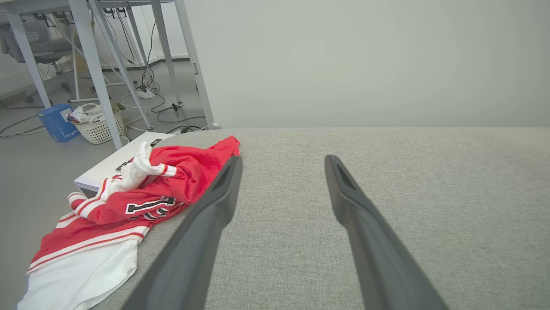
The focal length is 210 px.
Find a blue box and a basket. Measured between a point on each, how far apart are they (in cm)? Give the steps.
Blue box: at (62, 129), depth ≈ 118.6 cm
Basket: at (94, 130), depth ≈ 112.7 cm
Difference in the image plane ≈ 26.4 cm
Depth difference = 118.6 − 112.7 = 5.9 cm
Straight-line distance = √(difference in the image plane² + depth difference²) = √(26.4² + 5.9²) = 27.1 cm
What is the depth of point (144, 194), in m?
0.258
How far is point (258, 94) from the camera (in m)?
0.674
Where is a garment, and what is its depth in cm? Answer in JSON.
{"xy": [161, 183], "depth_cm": 25.8}
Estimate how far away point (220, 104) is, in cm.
71.8
